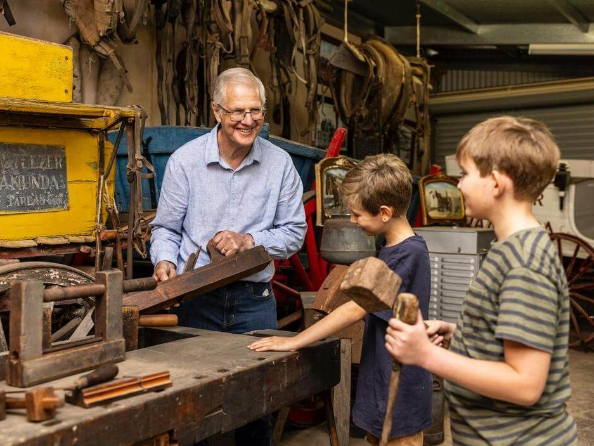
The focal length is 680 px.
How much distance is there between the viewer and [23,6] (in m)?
4.72

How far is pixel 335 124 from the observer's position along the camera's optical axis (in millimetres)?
8795

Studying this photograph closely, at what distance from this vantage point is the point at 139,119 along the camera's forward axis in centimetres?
336

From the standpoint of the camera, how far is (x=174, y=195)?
8.89 ft

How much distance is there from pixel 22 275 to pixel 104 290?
1233 mm

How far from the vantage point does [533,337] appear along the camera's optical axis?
4.42ft

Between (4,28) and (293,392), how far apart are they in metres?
3.70

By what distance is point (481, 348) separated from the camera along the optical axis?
4.82 ft

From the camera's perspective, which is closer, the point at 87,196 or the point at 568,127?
the point at 87,196

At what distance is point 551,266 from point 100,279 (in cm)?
109

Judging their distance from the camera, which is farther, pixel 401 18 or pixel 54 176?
pixel 401 18

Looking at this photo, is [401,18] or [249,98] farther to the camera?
[401,18]

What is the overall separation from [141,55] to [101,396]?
4672 mm

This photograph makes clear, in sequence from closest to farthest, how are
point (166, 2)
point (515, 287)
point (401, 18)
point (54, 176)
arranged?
point (515, 287)
point (54, 176)
point (166, 2)
point (401, 18)

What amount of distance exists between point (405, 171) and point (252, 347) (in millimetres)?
766

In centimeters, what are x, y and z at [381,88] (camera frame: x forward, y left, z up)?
(706, -87, 138)

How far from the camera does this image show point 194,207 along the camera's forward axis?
2.71m

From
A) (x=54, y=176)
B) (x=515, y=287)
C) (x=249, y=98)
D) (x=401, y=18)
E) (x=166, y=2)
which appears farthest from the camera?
(x=401, y=18)

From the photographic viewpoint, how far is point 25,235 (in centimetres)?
302

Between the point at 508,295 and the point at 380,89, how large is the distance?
589 cm

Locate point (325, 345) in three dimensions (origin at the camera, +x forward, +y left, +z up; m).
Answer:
(2.22, -0.09, -0.40)

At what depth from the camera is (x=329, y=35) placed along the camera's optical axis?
834 centimetres

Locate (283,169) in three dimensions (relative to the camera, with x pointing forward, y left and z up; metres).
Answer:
(2.80, 0.05, 0.22)
